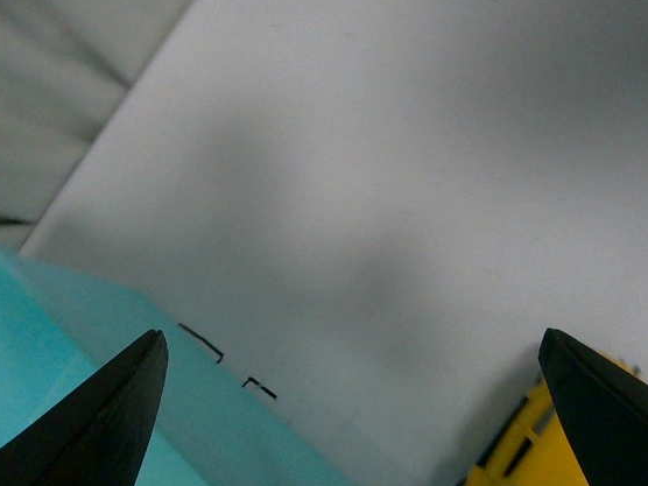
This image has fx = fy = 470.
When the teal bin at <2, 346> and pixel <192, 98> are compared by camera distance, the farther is pixel <192, 98>.
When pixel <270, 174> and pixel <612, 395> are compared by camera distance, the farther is pixel <270, 174>.
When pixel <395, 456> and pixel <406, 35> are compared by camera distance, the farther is pixel <406, 35>.
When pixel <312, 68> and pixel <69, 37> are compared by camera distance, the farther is pixel <312, 68>.
